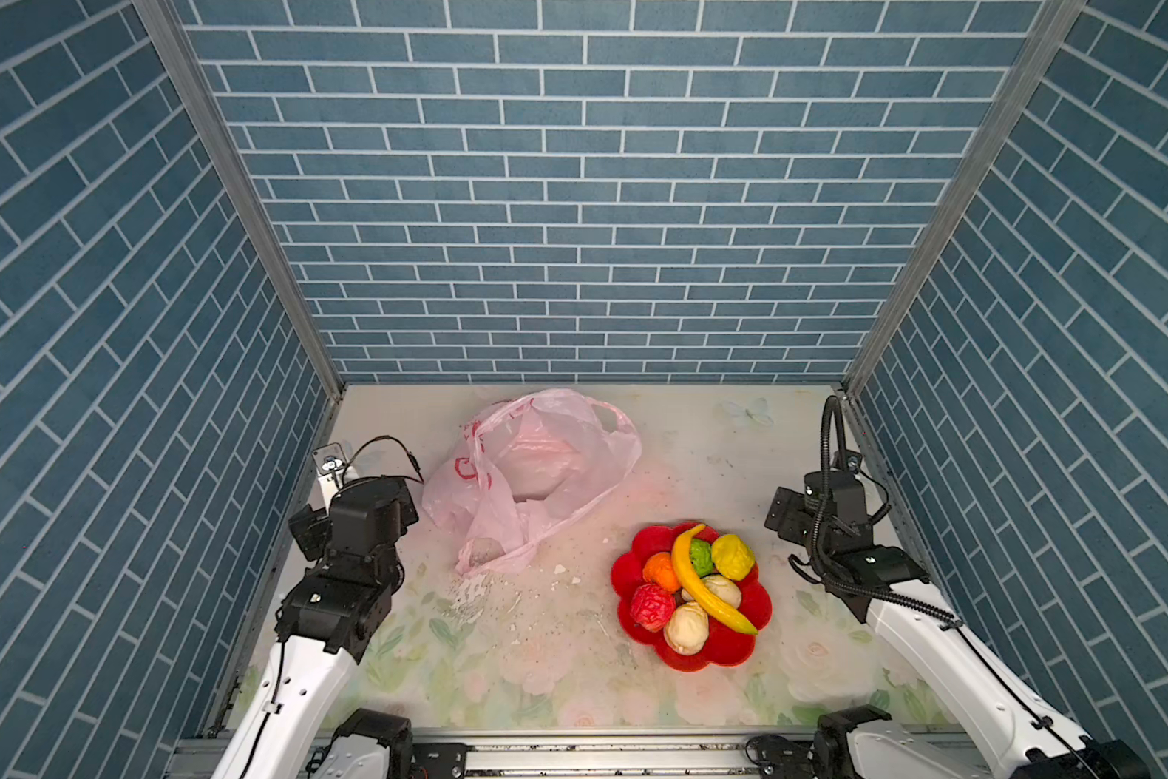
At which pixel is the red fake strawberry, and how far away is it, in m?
(651, 604), 0.833 m
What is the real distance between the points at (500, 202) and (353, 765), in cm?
84.5
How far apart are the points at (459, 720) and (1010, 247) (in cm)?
109.4
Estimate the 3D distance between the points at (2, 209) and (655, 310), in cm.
93.2
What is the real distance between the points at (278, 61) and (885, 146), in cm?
93.2
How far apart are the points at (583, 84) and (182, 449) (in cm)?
78.9
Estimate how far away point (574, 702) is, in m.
0.817
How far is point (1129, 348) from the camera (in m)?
0.652
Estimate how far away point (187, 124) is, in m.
0.810
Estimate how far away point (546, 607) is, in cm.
90.5
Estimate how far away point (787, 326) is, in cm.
115.2
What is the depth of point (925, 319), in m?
1.025
